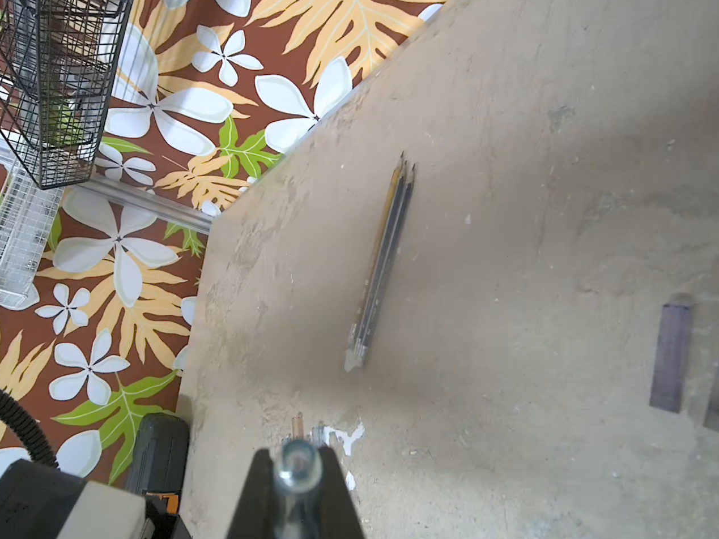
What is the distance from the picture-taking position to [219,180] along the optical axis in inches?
30.79

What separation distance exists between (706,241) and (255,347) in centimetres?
47.4

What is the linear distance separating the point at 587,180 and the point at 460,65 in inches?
6.69

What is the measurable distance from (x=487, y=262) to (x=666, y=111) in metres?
0.122

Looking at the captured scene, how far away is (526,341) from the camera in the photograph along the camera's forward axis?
267 millimetres

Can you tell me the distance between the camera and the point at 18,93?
1.741 ft

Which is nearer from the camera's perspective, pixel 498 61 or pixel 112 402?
pixel 498 61

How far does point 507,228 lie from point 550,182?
0.038m

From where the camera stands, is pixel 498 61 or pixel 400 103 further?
pixel 400 103

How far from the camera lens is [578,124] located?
27.6cm

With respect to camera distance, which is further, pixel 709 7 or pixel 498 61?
pixel 498 61

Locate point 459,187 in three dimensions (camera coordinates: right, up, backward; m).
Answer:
(0.079, 0.064, -0.336)

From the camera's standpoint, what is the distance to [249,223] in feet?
2.240

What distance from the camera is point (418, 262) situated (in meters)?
0.349

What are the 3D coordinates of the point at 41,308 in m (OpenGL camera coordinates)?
(-0.641, -0.076, -0.669)

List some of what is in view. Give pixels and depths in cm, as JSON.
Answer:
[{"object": "translucent protective cover", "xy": [298, 471], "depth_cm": 8.2}]

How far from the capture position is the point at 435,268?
334 mm

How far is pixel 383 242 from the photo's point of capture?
0.381m
